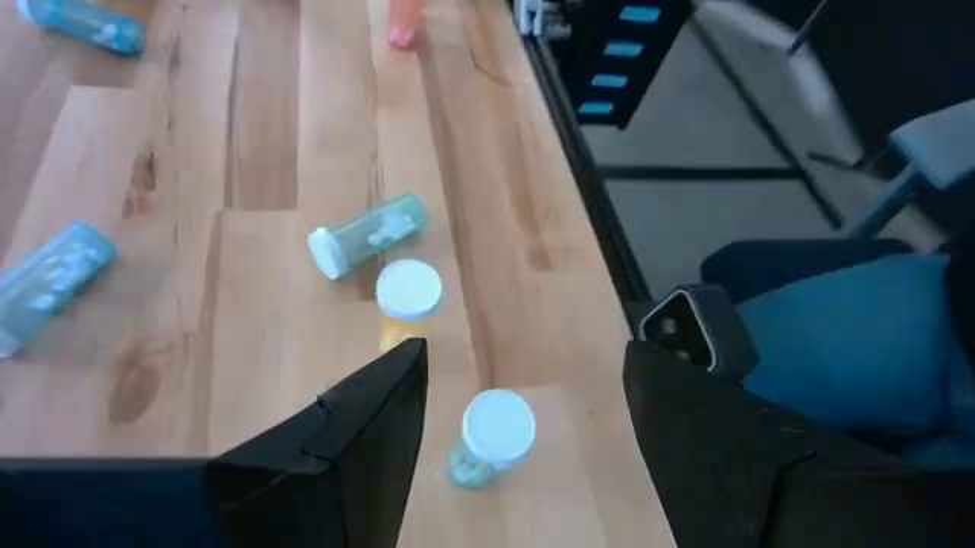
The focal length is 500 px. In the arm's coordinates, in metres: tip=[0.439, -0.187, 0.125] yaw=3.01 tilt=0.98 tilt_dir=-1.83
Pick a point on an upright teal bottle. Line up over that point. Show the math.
Upright teal bottle: at (491, 437)
Going straight down, the gripper lands at: (477, 459)
Error right in the picture ≈ 0.004 m
Error up in the picture ≈ 0.008 m
Picture right, in the arm's axes = (cos(yaw), sin(yaw)) = (cos(3.01), sin(3.01)) = (-0.991, 0.131)
Picture up, in the arm's axes = (-sin(yaw), cos(yaw)) = (-0.131, -0.991)
Move = error right × picture right + error up × picture up = 0.004 × (-0.991, 0.131) + 0.008 × (-0.131, -0.991) = (-0.005, -0.007) m
Target = tip + move = (0.439, -0.187) + (-0.005, -0.007) = (0.434, -0.194) m
Length of the move = √((-0.005)² + (-0.007)²) = 0.009 m
Already lined up (within 0.02 m)? 0.009 < 0.02, so yes
